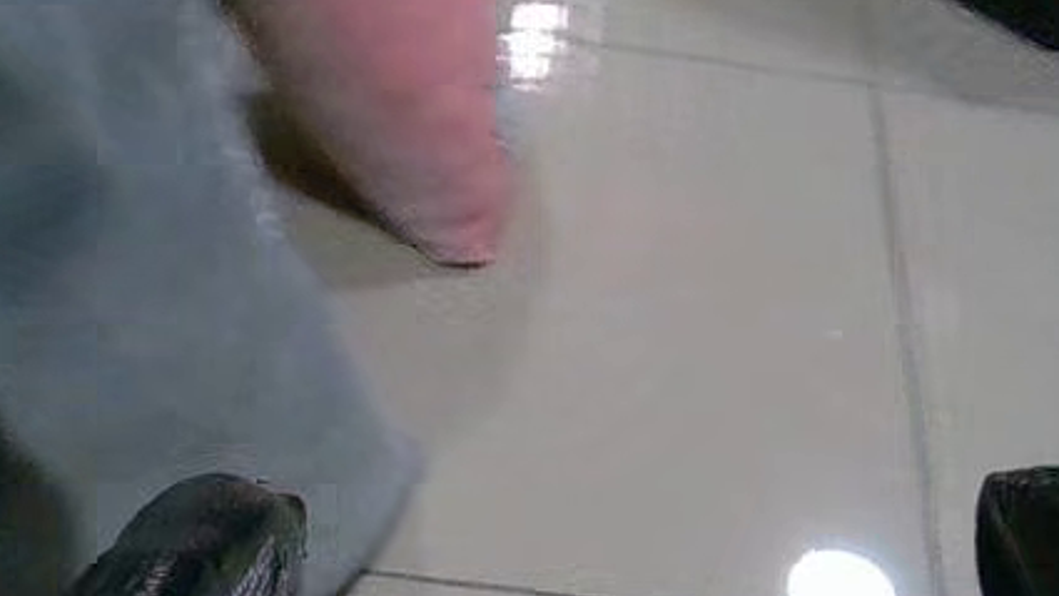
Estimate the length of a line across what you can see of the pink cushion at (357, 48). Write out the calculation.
Actual span ≈ 14.8 cm
Endpoints: (272, 74), (491, 9)
Span in the image = sqrt((491 - 272)^2 + (74 - 9)^2) = 228 px
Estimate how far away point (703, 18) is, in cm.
91.2
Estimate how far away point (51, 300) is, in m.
0.361
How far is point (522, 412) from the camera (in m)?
0.667
